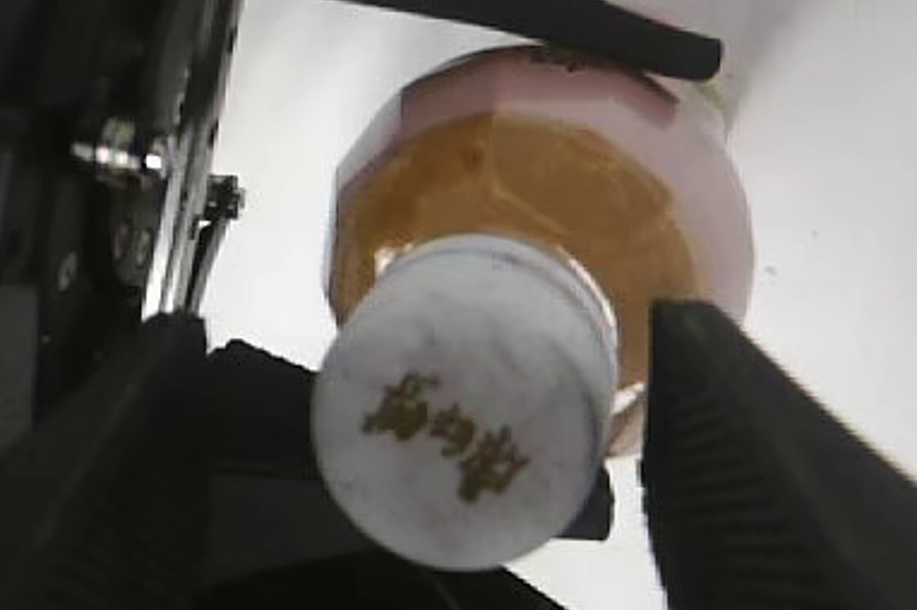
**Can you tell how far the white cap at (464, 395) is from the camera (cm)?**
Somewhere near 11.5 centimeters.

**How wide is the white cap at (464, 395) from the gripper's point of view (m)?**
roughly 0.029 meters

